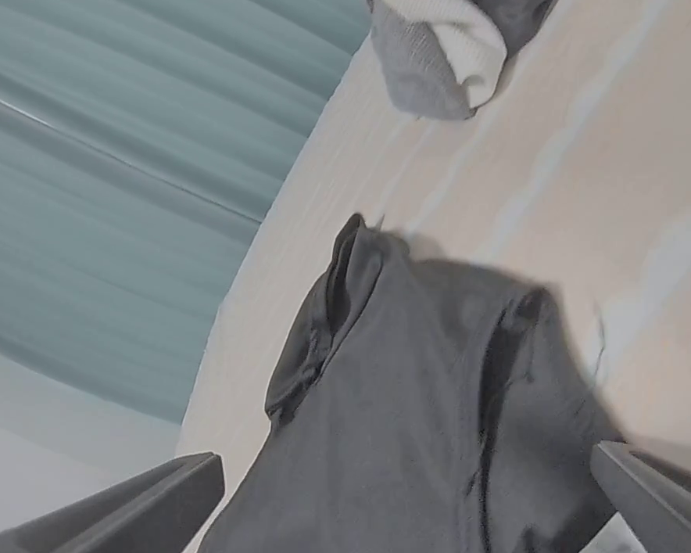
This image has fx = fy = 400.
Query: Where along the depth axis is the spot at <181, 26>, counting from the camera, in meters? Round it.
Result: 1.30
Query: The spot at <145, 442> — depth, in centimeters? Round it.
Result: 232
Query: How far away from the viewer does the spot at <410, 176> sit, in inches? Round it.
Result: 11
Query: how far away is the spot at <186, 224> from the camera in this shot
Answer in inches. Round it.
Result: 68
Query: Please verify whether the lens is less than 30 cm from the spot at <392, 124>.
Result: No
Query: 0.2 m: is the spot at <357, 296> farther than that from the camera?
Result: Yes
